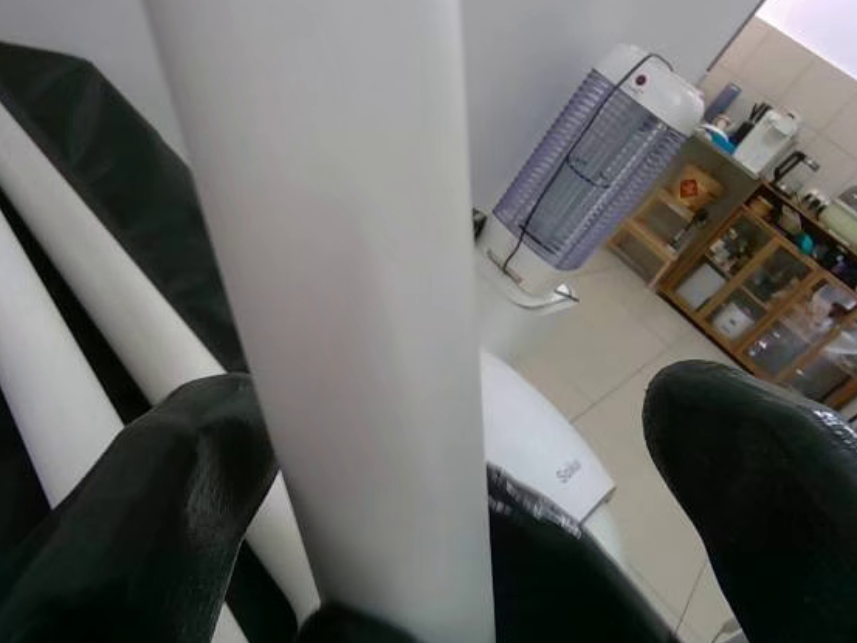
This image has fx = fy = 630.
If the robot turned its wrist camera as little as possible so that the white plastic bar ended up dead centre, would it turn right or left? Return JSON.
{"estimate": "left"}
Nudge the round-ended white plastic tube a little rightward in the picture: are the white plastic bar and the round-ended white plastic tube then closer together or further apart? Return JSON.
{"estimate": "further apart"}
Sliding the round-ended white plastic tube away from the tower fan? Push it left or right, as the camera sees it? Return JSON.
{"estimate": "left"}
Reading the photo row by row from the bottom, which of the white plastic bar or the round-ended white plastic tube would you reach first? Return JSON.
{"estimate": "the white plastic bar"}
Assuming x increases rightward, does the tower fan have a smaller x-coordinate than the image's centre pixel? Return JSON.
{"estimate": "no"}
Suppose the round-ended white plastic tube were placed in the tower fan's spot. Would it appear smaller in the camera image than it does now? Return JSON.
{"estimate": "yes"}
